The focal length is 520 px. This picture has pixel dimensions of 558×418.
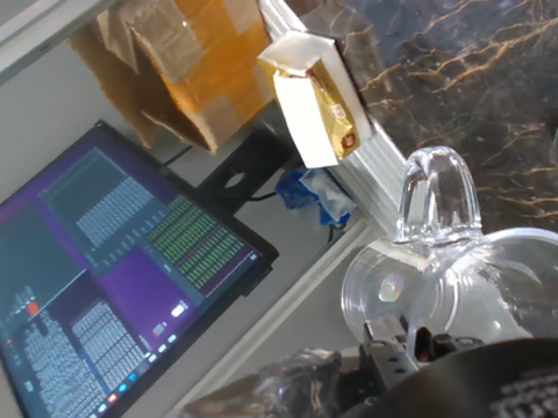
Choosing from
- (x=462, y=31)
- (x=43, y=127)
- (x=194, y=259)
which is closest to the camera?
(x=462, y=31)

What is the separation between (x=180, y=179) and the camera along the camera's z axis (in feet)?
2.504

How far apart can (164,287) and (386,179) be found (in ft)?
1.000

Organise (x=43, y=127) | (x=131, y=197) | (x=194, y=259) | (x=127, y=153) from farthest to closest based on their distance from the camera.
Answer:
1. (x=43, y=127)
2. (x=127, y=153)
3. (x=131, y=197)
4. (x=194, y=259)

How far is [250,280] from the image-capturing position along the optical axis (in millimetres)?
602

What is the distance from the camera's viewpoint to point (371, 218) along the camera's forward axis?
80.1cm

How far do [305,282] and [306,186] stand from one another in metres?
0.149

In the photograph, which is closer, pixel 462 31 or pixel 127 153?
pixel 462 31

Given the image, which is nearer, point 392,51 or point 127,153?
point 392,51

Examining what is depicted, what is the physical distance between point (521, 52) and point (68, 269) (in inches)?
24.65

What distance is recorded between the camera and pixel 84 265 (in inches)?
28.87

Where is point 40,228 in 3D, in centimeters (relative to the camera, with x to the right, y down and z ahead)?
(-36.6, 3.0, 83.9)

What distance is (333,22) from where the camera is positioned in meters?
0.500

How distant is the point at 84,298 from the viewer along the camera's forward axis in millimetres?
688

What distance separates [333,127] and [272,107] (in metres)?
0.228

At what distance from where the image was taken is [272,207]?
89.9cm

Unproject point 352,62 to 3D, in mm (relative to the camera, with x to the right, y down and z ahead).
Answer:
(74, -147, 523)

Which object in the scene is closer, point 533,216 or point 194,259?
point 533,216

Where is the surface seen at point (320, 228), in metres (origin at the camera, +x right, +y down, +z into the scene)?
(0.069, 0.032, 0.870)

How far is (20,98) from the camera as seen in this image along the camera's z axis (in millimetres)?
920

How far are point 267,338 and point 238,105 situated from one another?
14.07 inches

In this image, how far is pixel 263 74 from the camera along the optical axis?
650 millimetres

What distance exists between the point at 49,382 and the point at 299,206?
1.422 feet
